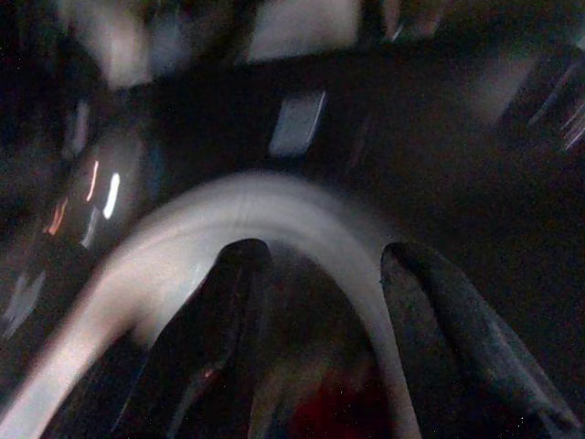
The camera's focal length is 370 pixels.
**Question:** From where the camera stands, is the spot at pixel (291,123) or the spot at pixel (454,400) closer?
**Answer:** The spot at pixel (454,400)

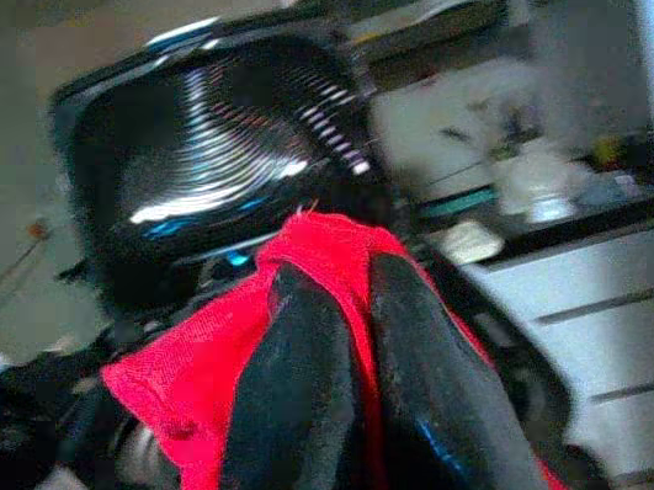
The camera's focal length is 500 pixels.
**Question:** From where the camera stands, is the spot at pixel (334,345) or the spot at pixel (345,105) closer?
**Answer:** The spot at pixel (334,345)

